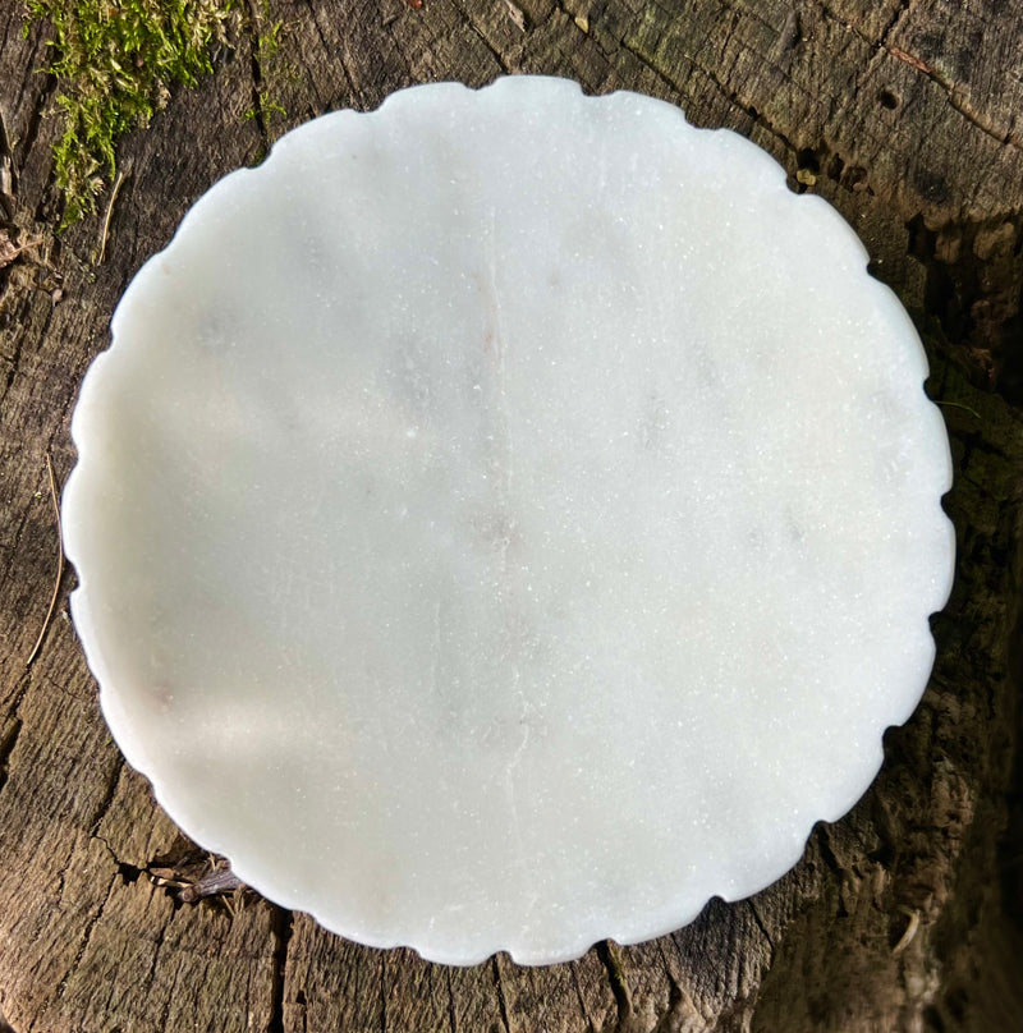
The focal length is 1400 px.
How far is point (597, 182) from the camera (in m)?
0.191
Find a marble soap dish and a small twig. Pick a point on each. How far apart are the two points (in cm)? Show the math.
Marble soap dish: pixel (510, 518), depth ≈ 19.1 cm
Small twig: pixel (58, 563), depth ≈ 20.2 cm
Gap across the image ≈ 6.6 cm
Depth gap = 20.2 - 19.1 = 1.1 cm
Total distance = √(gap across the image² + depth gap²) = √(6.6² + 1.1²) = 6.7 cm
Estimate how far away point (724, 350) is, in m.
0.191
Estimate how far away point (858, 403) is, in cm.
19.0
